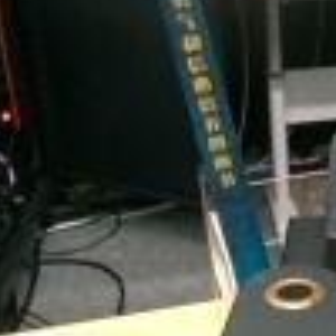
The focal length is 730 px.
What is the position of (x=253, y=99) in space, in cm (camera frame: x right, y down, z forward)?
(23.5, -18.9, 201.2)

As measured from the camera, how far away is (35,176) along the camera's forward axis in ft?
6.725

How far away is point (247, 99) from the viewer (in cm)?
200.3

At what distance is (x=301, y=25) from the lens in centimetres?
192.2

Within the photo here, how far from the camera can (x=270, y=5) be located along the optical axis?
5.782 ft

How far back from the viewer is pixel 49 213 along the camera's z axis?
6.932 feet

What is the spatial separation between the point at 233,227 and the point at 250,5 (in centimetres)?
175.0

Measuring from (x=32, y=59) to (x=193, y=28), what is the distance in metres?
1.890

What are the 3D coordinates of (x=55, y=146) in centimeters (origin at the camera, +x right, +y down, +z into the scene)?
(-28.7, -6.1, 210.1)

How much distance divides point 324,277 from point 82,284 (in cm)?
177.7

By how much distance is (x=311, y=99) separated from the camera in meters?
1.906

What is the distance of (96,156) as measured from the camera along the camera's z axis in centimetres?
205.3

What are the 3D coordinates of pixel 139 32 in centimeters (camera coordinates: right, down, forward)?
(-6.1, -32.2, 178.3)

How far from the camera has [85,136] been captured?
204.3cm

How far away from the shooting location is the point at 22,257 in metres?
1.804

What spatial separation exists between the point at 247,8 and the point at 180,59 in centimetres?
176.2
